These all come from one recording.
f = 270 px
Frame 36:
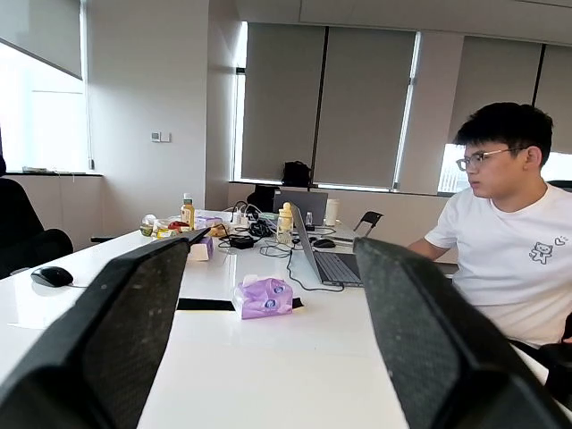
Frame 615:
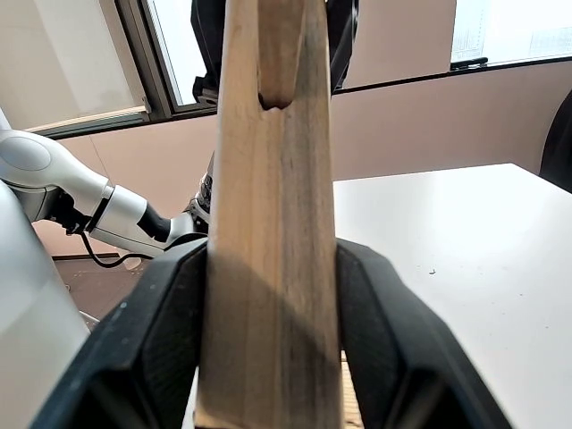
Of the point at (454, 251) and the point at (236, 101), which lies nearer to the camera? point at (236, 101)
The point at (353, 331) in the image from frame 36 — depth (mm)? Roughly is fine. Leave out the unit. 551
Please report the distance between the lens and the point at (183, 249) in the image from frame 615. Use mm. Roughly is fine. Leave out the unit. 88
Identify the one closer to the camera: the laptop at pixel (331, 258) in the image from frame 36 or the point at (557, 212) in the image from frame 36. point at (557, 212) in the image from frame 36
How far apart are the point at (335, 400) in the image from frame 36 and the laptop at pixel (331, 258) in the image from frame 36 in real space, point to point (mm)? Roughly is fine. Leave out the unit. 669
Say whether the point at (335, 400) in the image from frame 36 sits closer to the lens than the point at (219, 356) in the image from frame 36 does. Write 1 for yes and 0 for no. 1
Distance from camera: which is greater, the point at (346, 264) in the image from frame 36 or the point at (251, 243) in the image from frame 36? point at (251, 243) in the image from frame 36
